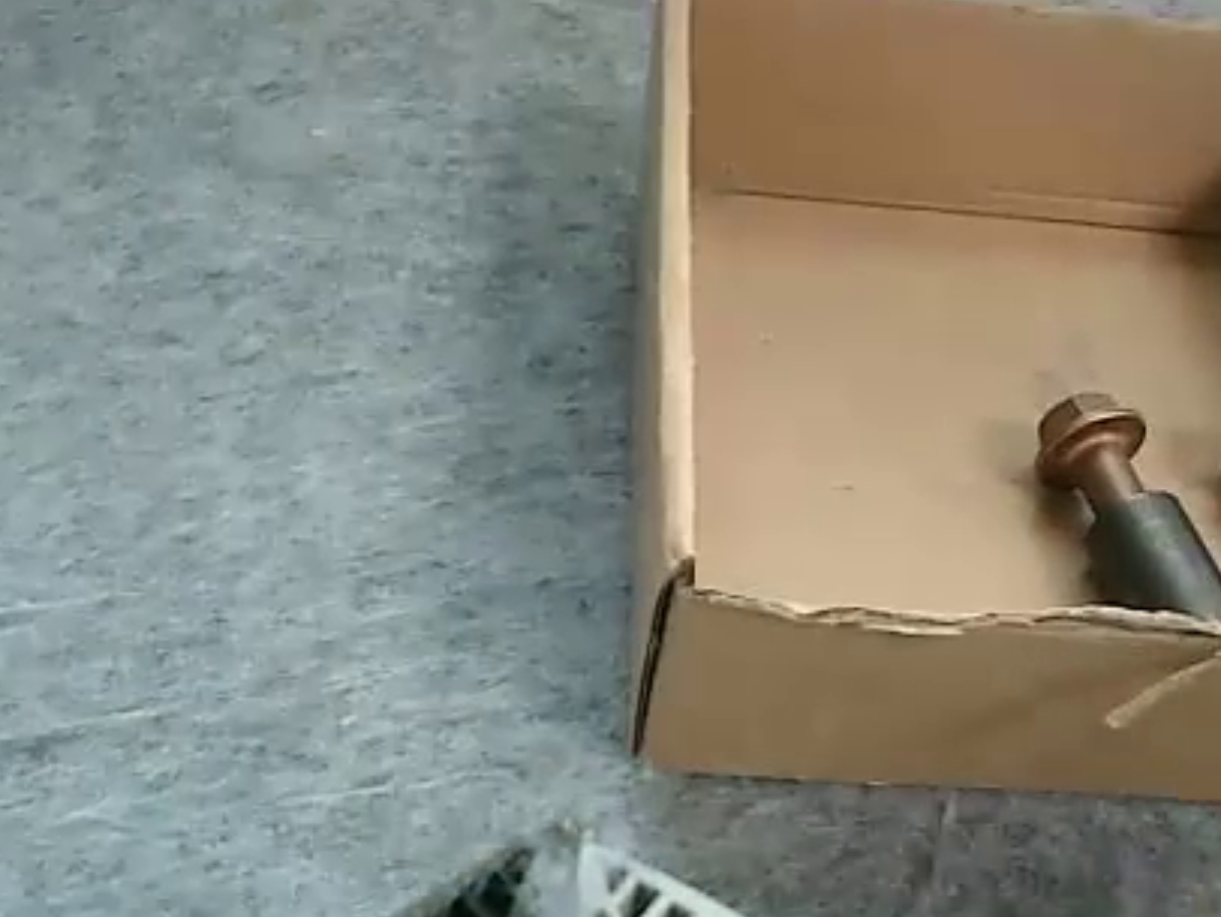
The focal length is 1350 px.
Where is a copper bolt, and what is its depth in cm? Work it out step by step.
Pixel: (1087, 431)
Endpoints: (1090, 392), (1090, 500)
Apparent span = 500 - 392 = 108 px
Physical span ≈ 2.0 cm
Depth = focal length · physical span / apparent span = 1350 · 2.0 / 108 = 25.0 cm
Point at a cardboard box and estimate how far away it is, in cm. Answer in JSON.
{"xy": [933, 217], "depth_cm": 30.7}
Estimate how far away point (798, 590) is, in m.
0.24
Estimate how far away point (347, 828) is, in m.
0.21
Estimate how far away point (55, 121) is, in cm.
30.3
